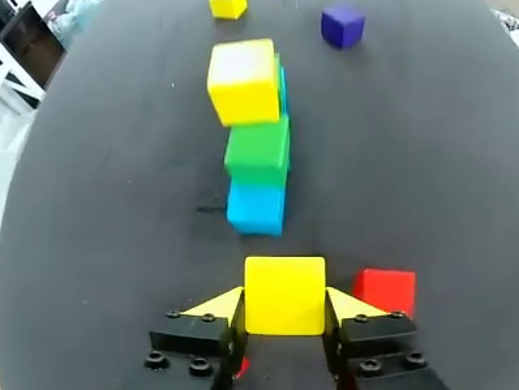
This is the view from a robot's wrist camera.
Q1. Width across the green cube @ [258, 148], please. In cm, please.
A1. 3.2 cm

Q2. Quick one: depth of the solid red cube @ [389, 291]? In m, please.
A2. 0.139 m

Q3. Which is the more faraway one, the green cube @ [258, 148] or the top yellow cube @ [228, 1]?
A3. the top yellow cube

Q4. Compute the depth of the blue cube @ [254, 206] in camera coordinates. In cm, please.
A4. 15.7 cm

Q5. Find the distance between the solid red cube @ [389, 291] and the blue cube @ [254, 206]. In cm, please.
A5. 9.1 cm

